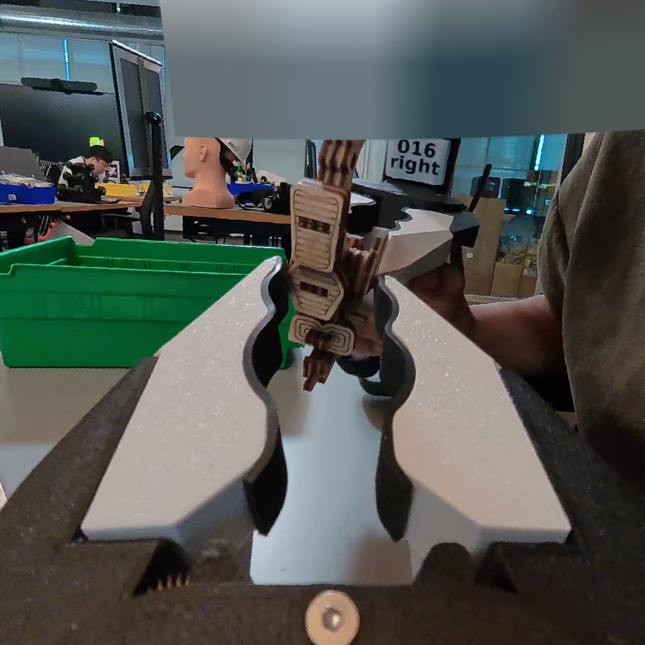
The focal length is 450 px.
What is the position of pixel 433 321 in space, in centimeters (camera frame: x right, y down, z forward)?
(2.7, -0.1, 10.6)

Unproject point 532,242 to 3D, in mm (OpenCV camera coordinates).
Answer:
(2098, -817, 4361)

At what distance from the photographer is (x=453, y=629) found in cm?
5.0

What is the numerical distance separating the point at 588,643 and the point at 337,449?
0.29 m

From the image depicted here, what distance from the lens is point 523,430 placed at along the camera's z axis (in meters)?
0.08

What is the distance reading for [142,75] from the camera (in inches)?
47.81

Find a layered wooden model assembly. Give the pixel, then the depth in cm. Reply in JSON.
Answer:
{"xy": [321, 273], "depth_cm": 13.7}

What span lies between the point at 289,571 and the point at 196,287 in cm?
27.4

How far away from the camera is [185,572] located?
0.217ft

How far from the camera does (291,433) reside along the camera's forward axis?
0.35 m

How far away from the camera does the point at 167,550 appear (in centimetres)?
6.3

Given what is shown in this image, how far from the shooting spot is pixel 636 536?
62mm

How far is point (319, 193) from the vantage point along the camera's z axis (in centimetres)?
12.3

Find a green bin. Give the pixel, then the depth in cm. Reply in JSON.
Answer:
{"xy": [118, 302], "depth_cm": 42.3}
